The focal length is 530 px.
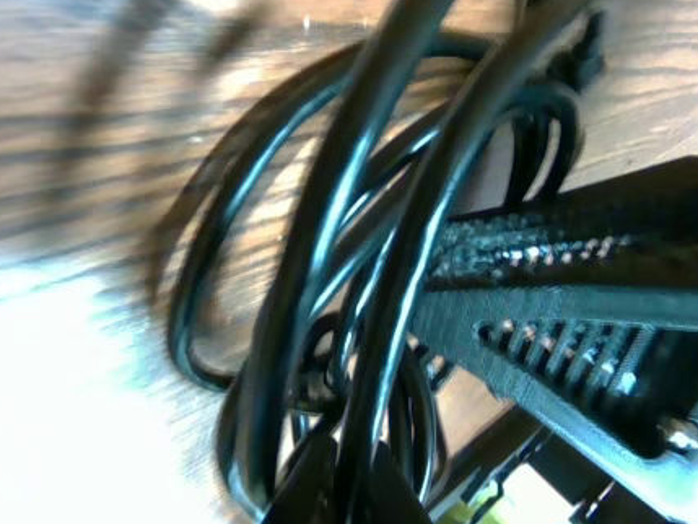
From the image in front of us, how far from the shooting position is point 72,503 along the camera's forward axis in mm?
116

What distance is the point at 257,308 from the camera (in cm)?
11.7

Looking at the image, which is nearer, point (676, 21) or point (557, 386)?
point (557, 386)

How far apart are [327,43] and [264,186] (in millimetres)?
27

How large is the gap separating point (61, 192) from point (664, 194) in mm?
134

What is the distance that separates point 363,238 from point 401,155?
0.017 metres

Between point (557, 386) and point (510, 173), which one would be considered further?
point (510, 173)

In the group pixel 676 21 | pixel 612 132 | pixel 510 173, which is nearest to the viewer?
pixel 510 173

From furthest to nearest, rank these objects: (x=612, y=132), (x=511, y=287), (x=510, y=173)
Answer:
1. (x=612, y=132)
2. (x=510, y=173)
3. (x=511, y=287)

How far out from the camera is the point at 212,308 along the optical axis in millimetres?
107

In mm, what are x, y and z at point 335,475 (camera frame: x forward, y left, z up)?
(77, 2, -32)

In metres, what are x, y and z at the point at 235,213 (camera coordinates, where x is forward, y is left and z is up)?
(0.092, 0.020, 0.008)

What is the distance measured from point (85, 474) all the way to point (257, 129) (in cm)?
8.4

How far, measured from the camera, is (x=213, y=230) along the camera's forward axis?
92 millimetres

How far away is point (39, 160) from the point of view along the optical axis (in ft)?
0.219

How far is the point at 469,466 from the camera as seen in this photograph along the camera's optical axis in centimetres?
44.6

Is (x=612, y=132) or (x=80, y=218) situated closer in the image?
(x=80, y=218)

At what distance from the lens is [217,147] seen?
84 millimetres

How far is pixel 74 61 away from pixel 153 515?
0.128 meters

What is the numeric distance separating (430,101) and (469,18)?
18 millimetres

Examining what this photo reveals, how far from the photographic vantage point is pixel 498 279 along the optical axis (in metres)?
0.116

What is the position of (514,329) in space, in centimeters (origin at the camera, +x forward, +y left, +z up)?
(11.9, -3.7, -1.5)

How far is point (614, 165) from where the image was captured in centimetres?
22.9
